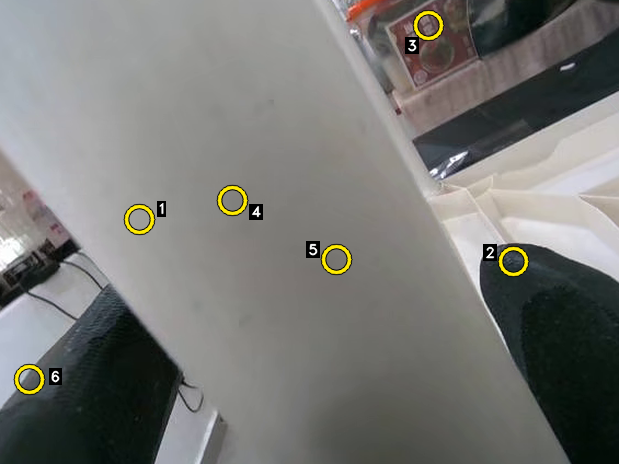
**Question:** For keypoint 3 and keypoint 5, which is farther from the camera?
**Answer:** keypoint 3

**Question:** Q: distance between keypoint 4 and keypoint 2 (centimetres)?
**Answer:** roughly 5.7 cm

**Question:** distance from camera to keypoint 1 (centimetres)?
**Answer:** roughly 6.1 cm

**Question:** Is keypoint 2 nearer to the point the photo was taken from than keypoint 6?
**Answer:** no

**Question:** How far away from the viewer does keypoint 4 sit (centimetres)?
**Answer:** roughly 6.0 cm

